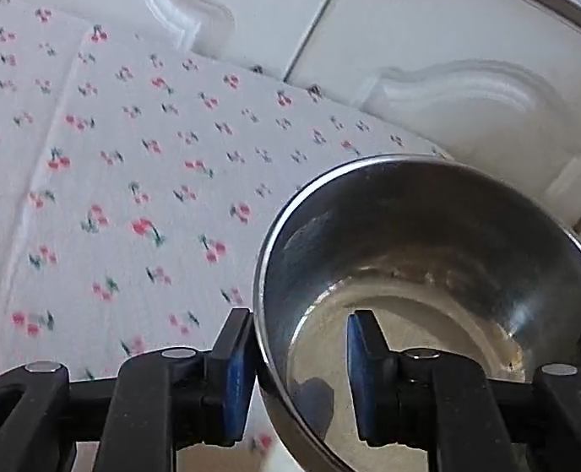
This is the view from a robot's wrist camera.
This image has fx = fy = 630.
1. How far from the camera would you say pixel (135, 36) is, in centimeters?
43 cm, roughly.
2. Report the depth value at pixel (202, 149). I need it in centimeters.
38 cm, roughly.
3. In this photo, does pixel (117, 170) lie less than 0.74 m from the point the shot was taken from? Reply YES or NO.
YES
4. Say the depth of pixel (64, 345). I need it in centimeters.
I'd say 25 cm.
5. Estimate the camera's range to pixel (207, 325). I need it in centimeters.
The depth is 29 cm.
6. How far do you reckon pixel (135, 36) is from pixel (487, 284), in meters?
About 0.34 m apart.
